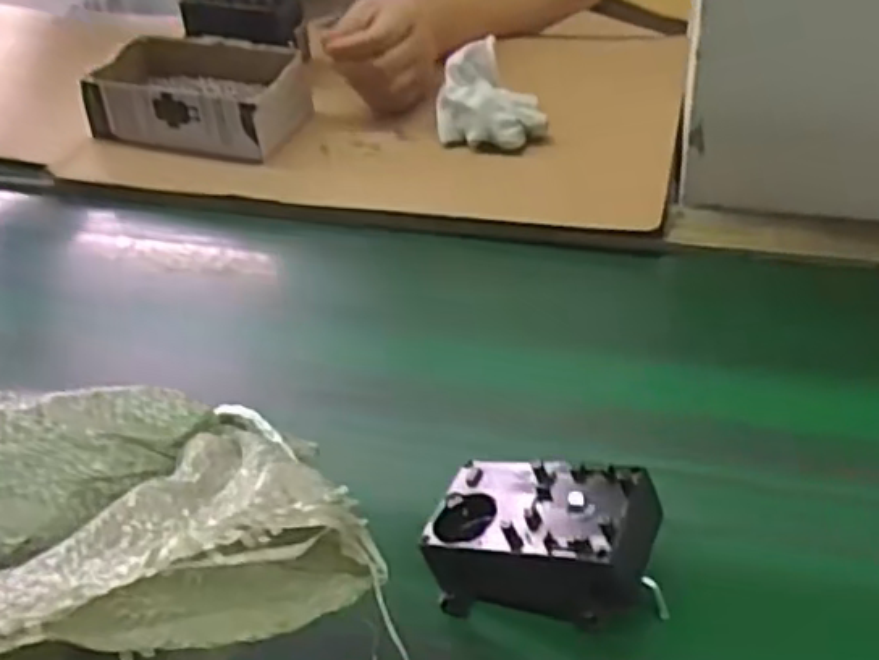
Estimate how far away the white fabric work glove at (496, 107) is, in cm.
80.5
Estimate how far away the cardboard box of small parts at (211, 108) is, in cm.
87.6
